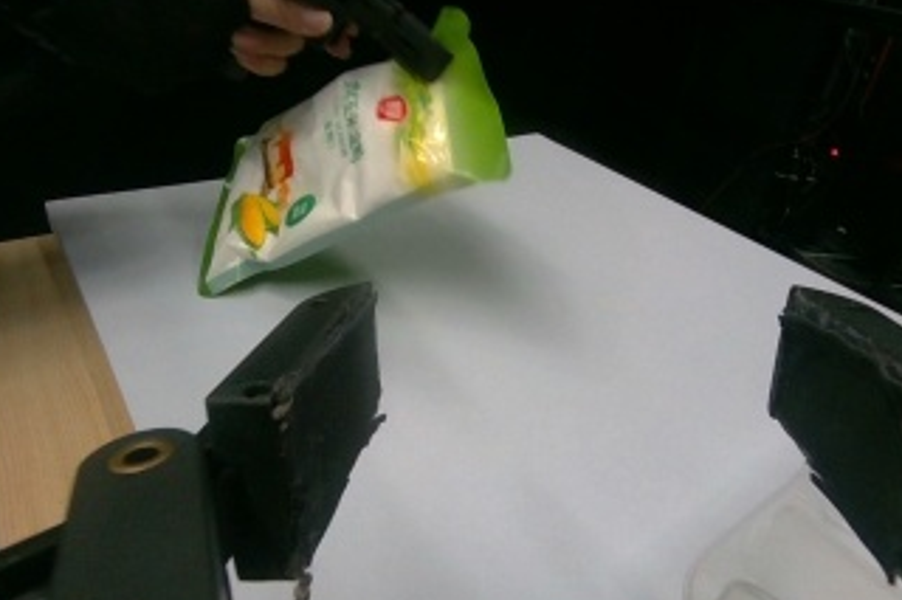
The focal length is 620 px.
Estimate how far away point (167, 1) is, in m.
0.335
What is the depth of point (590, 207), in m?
0.593
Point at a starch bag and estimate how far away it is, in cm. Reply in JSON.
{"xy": [393, 136], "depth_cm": 38.8}
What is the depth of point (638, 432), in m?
0.339
